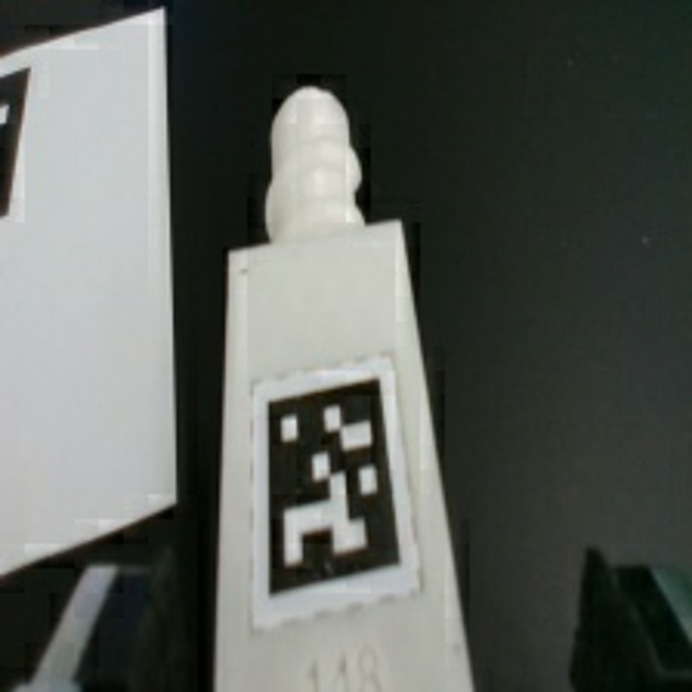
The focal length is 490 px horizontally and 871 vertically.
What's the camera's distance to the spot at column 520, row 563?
Maybe 4.3 inches.
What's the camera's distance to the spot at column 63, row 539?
Maybe 4.5 inches.
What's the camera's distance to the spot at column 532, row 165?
Maybe 6.1 inches.
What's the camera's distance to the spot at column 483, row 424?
Maybe 4.8 inches.
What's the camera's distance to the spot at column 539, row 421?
Maybe 4.8 inches.
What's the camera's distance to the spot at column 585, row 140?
Maybe 6.3 inches.
